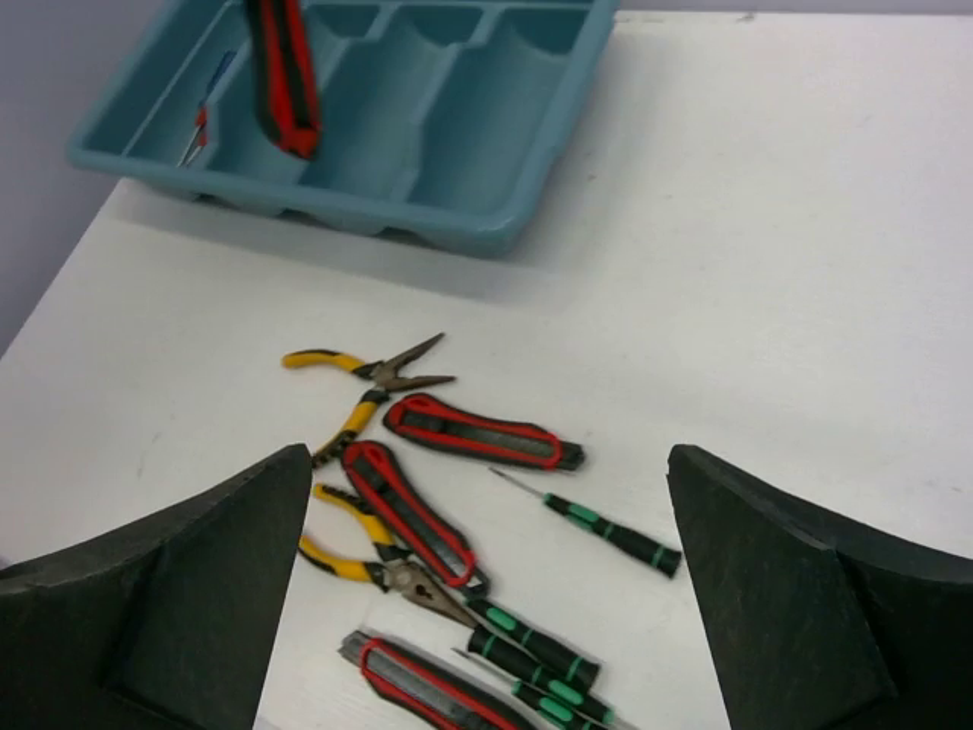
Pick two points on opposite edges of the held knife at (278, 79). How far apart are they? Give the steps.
Real span ≈ 3.3 cm
Edge pixels: (257, 82), (315, 75)
Span in pixels = √((315 - 257)² + (82 - 75)²) = 58 px
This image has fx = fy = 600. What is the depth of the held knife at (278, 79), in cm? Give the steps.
Depth = focal length · real span / span in pixels = 600 · 3.3 / 58 = 34.1 cm
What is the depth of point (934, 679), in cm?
6.1
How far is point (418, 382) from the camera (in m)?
0.47
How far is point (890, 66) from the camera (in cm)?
48.3
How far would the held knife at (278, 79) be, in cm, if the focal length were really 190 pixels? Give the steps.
Depth = focal length · real span / span in pixels = 190 · 3.3 / 58 = 10.8 cm
